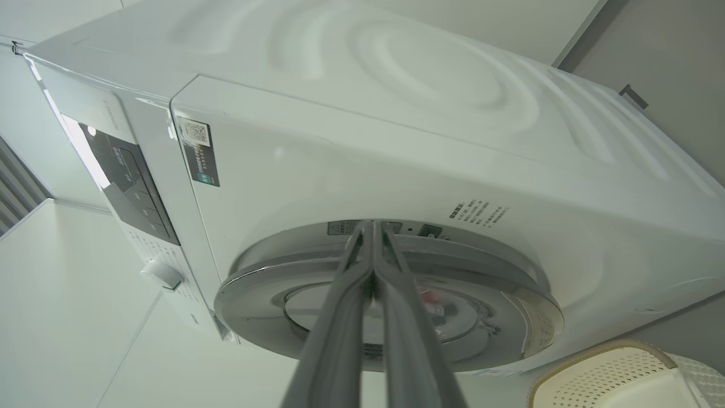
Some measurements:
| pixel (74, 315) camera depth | 70.0 cm |
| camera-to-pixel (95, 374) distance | 63.9 cm |
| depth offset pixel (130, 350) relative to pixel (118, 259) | -11.4 cm |
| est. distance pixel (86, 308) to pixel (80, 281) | 8.4 cm |
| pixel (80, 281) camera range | 74.4 cm |
